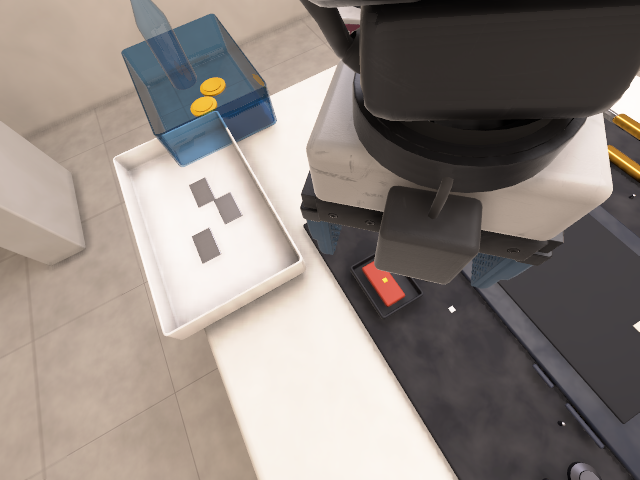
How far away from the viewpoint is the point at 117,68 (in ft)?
5.868

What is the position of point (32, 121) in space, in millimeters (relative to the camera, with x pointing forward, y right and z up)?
(1787, -1737, 716)

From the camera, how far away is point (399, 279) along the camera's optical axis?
442 mm

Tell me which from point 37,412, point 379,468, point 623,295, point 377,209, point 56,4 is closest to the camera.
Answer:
point 377,209

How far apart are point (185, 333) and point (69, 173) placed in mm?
1767

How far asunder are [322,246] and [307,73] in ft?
6.334

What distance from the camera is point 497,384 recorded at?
380 mm

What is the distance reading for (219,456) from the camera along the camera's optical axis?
101.4 centimetres

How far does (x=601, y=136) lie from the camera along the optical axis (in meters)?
0.092

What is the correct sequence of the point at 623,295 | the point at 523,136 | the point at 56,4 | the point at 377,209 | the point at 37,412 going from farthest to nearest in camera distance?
the point at 56,4 → the point at 37,412 → the point at 623,295 → the point at 377,209 → the point at 523,136

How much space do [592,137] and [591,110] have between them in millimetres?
28

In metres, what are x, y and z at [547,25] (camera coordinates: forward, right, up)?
(0.061, 0.047, 0.045)

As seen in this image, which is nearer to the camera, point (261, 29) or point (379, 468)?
point (379, 468)

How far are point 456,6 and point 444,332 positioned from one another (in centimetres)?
42.0

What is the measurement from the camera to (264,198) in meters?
0.534

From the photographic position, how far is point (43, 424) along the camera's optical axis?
43.92 inches

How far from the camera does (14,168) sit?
1.251m

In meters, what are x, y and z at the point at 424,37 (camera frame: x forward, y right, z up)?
(0.065, 0.023, 0.045)

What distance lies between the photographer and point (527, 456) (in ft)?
1.135

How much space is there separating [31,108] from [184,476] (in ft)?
6.987

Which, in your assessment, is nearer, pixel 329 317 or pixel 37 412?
pixel 329 317

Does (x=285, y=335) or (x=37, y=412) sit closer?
(x=285, y=335)

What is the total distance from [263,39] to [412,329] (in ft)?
7.411
